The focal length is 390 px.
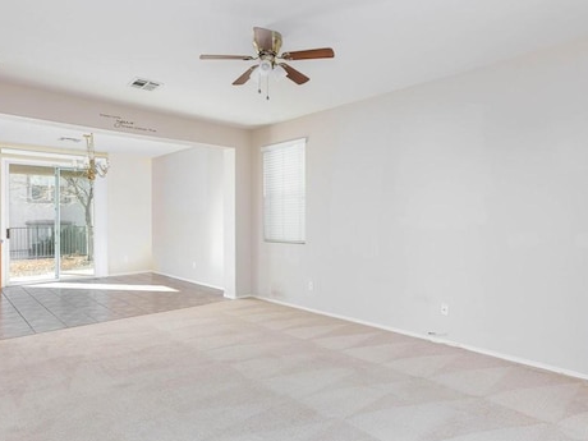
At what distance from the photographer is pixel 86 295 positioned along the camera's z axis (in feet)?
20.6

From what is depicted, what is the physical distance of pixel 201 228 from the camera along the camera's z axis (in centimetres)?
752

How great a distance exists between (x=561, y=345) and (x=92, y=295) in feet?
20.8

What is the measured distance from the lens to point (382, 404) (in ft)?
9.00

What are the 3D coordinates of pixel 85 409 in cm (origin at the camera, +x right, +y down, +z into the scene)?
(-144, 130, 256)

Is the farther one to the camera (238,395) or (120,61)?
(120,61)

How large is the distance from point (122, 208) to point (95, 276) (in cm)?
159

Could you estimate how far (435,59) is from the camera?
3628mm

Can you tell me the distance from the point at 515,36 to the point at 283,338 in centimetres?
350

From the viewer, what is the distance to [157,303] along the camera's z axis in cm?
582

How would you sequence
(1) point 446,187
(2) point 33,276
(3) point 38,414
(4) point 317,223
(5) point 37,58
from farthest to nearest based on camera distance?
1. (2) point 33,276
2. (4) point 317,223
3. (1) point 446,187
4. (5) point 37,58
5. (3) point 38,414

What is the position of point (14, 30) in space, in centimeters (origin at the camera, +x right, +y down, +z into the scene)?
(-214, -146, 283)

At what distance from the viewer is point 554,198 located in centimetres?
344

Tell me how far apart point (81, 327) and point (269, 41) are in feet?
12.8

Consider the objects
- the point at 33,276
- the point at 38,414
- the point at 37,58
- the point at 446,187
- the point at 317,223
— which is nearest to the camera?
the point at 38,414

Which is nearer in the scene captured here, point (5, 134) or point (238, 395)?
point (238, 395)

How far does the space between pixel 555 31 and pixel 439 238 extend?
2.02 metres

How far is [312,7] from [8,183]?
715 cm

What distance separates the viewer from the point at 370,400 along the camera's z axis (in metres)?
2.79

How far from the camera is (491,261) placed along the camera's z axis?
12.5 ft

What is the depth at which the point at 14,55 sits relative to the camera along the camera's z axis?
326 centimetres

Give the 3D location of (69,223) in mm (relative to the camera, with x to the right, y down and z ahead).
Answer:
(-4869, 56, 8072)

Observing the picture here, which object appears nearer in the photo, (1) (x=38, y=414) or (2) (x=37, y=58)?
(1) (x=38, y=414)
